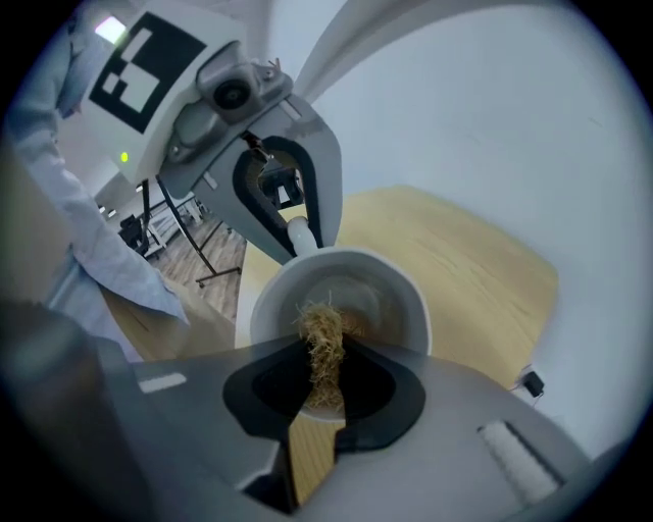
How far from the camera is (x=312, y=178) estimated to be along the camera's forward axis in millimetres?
92

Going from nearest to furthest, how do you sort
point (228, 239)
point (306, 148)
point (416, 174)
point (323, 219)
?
point (306, 148)
point (323, 219)
point (416, 174)
point (228, 239)

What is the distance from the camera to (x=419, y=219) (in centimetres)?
33.9

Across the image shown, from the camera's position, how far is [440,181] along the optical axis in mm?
415

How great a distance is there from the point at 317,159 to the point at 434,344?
21.0 cm

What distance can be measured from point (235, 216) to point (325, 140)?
7.7cm

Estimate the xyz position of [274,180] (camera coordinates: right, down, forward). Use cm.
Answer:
(-48.6, -68.9, 126.7)

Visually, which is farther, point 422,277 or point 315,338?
point 422,277

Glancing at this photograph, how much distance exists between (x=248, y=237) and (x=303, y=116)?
0.09 m

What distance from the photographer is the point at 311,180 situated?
0.09 metres

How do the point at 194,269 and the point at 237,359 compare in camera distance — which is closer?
the point at 237,359

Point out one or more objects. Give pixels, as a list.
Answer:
- cup (393, 297)

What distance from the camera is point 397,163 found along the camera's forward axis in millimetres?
558

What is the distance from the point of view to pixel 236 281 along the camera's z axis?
145.0 centimetres

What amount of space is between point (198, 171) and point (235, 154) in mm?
27

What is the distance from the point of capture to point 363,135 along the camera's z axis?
0.66 m

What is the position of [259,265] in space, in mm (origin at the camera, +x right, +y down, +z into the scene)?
(-133, 17, 281)

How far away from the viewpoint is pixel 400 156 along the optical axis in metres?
0.52
